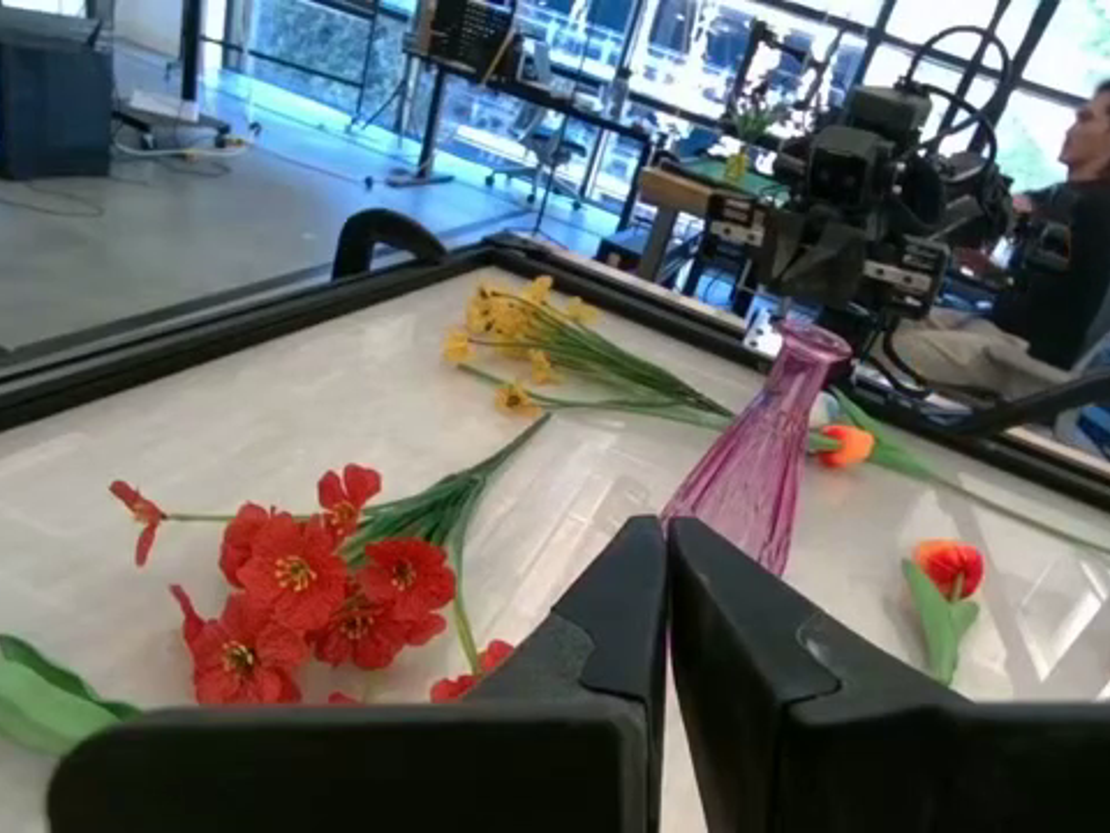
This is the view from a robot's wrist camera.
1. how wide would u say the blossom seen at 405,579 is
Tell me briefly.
Around 1.4 inches, I'd say.
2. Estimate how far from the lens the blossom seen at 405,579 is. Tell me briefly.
Its depth is about 11.0 inches.
